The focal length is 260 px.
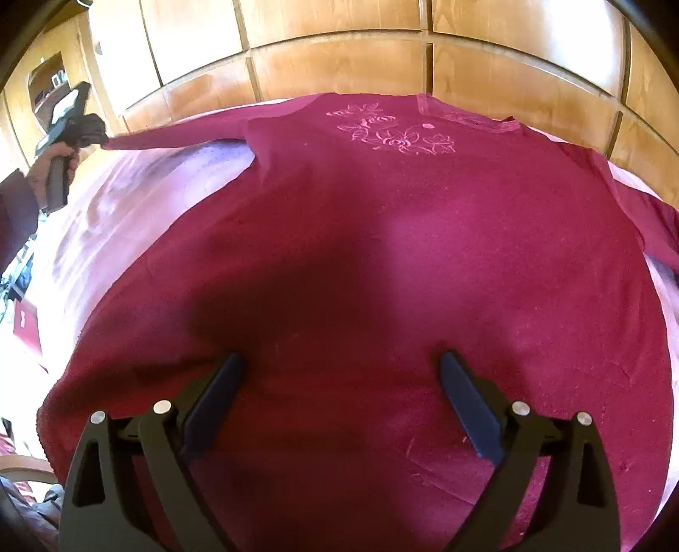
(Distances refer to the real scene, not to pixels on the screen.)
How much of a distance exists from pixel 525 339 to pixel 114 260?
1.093 feet

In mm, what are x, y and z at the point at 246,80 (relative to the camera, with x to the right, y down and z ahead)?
(-196, -426, 414)

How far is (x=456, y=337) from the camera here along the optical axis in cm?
10.8

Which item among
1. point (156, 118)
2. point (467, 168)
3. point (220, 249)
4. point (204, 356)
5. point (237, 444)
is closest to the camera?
point (237, 444)

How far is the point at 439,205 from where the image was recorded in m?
0.147

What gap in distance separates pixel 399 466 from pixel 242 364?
0.246 feet

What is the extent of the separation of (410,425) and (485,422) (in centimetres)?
3.1

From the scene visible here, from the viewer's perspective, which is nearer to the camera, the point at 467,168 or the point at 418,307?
the point at 418,307

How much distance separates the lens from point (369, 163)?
17.7cm

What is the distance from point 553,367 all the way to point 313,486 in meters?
0.122

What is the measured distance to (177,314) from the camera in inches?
4.36

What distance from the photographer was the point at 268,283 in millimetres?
121

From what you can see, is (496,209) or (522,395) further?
(496,209)

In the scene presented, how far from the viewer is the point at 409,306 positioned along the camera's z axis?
0.385ft

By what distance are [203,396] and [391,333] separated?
0.261 ft

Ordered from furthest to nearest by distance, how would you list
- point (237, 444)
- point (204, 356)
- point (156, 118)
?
1. point (156, 118)
2. point (204, 356)
3. point (237, 444)

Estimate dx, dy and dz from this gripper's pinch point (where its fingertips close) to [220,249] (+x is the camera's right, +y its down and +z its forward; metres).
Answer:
(-0.065, -0.054, 0.003)

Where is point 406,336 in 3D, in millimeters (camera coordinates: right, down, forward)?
(30, 24, 111)

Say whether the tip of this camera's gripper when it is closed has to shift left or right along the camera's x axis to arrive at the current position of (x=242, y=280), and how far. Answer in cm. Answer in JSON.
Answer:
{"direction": "left", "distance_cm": 4.7}

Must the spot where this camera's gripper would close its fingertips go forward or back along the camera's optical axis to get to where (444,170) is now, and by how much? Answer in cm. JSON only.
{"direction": "forward", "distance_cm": 4.0}

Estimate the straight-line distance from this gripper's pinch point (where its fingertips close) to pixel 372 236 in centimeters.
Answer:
6.2

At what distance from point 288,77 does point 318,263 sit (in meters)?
0.515

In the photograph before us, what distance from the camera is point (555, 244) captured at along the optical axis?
0.132 m

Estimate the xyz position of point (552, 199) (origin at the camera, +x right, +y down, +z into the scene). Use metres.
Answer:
(0.178, -0.068, 0.158)

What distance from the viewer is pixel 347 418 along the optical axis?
0.090 metres

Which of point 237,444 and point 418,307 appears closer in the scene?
point 237,444

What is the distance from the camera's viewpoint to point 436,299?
0.118 meters
